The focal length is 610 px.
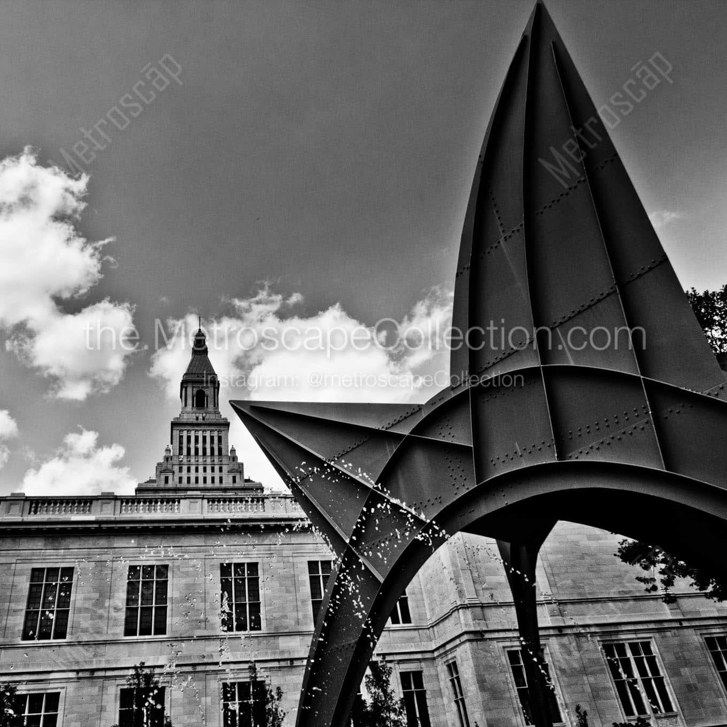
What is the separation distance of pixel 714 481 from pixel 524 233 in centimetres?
528

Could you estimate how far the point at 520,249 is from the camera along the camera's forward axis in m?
11.5

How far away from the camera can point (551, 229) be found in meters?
11.3

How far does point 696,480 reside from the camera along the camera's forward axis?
28.9 feet

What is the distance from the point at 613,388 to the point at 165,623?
23.0 meters

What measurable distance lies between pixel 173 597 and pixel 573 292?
23.0m

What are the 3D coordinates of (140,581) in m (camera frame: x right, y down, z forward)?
(-9.76, 9.55, 26.80)

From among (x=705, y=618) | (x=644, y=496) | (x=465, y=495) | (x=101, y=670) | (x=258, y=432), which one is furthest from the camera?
(x=705, y=618)

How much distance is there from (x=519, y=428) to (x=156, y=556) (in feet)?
72.1

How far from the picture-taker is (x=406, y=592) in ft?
98.5

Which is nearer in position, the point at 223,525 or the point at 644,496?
the point at 644,496

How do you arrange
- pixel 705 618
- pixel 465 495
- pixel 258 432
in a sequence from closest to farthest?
pixel 465 495 → pixel 258 432 → pixel 705 618

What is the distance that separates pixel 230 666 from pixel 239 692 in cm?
107

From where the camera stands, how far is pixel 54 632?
81.8 feet

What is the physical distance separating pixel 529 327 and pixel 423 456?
320cm

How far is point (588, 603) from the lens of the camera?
1126 inches

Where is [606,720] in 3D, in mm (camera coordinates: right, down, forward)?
(10072, 14793, 25391)

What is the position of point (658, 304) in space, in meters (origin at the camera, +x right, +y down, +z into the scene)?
(4.83, -0.97, 10.02)

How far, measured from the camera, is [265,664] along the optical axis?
26031 millimetres

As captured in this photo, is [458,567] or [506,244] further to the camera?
[458,567]

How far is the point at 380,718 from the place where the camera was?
882 inches

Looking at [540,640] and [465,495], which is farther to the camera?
[540,640]

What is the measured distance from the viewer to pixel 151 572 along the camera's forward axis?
89.4ft
